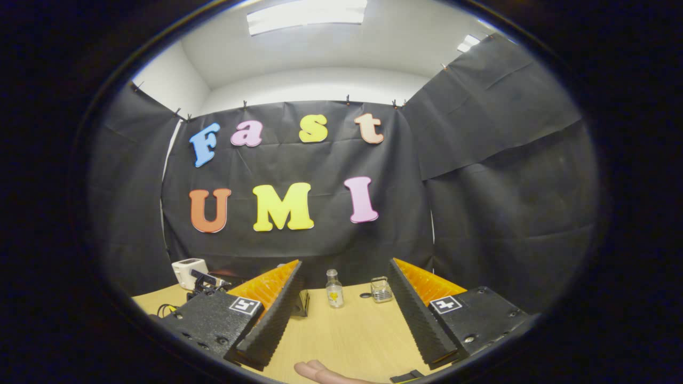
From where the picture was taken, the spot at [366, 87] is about 126.8 cm away.
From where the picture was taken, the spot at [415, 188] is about 106.0 cm away.
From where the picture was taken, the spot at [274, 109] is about 104.7 cm away.
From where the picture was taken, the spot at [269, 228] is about 87.8 cm away.
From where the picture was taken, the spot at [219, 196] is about 84.1 cm away.
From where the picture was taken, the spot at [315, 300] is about 62.7 cm away.
